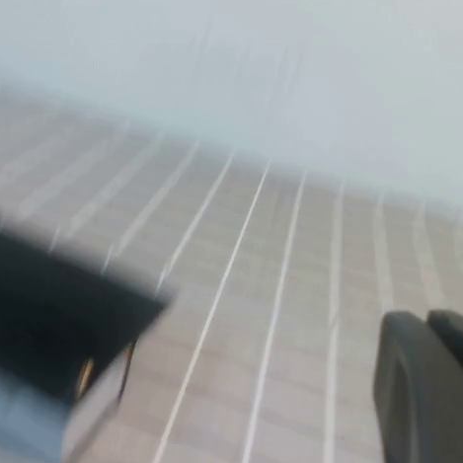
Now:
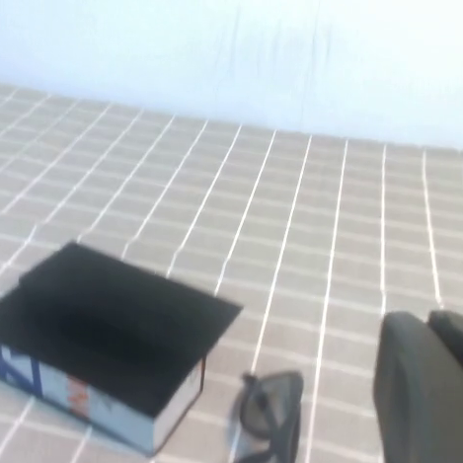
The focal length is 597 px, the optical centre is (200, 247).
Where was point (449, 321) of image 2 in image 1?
on the gripper
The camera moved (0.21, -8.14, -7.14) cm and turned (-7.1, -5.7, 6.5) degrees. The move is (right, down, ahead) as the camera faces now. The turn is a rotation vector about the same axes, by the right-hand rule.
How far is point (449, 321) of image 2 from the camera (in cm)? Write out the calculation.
Same point in image 1: it moves with the camera, so can't triangulate
Estimated depth: about 11.2 cm
